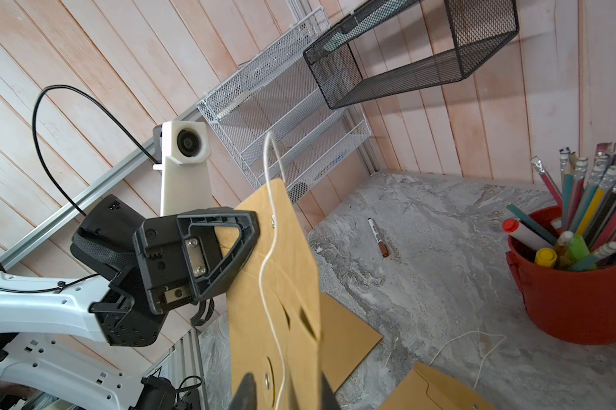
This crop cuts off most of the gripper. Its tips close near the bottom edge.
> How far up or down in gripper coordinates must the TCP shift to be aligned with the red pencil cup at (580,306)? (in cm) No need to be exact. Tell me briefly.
Go 10cm down.
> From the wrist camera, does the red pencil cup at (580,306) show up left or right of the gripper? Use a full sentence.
Aligning the TCP with the red pencil cup at (580,306) requires a shift to the right.
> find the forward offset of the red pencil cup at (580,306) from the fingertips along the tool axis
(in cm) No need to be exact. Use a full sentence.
Ignoring sideways offset, the red pencil cup at (580,306) is ahead of the fingertips along the tool axis by 15cm.
